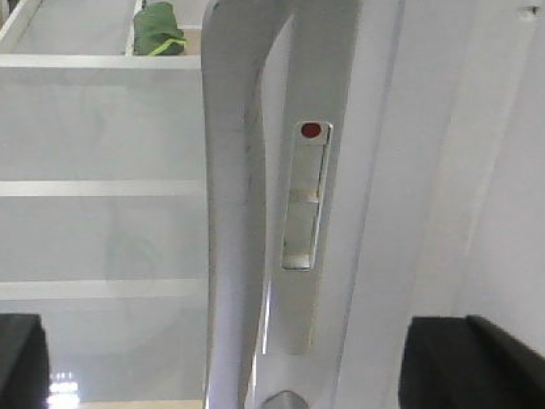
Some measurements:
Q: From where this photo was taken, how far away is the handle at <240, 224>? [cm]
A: 26.5
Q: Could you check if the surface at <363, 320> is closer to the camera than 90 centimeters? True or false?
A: true
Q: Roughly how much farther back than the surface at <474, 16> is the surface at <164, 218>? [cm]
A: 6.3
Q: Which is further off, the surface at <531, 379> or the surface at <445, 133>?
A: surface at <445, 133>
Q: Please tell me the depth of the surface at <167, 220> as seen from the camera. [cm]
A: 34.1
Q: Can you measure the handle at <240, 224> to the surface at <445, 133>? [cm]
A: 11.0
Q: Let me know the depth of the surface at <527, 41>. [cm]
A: 28.6
